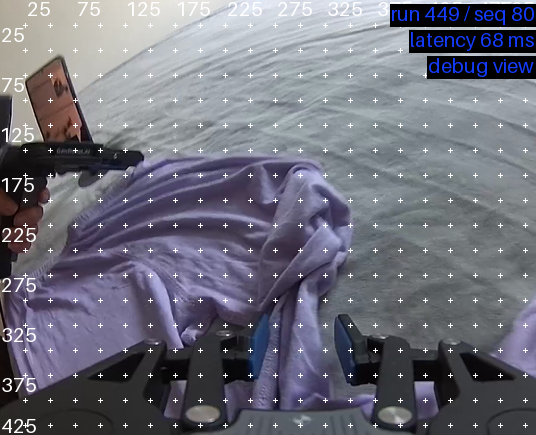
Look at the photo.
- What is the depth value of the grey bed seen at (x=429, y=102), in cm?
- 29.4 centimeters.
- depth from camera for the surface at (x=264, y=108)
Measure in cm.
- 38.3 centimeters.
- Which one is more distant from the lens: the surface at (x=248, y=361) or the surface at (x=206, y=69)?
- The surface at (x=206, y=69).
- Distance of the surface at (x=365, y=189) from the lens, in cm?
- 23.8 centimeters.
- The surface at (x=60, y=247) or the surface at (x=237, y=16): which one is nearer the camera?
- The surface at (x=60, y=247).
